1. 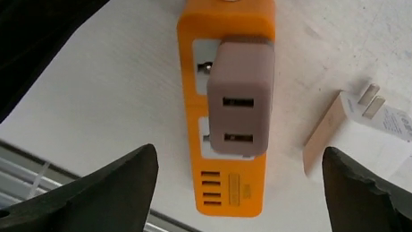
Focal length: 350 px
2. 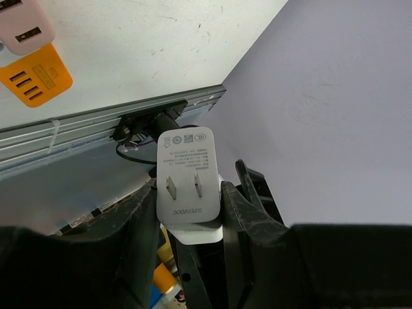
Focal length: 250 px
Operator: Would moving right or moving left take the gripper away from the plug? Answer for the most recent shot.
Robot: right
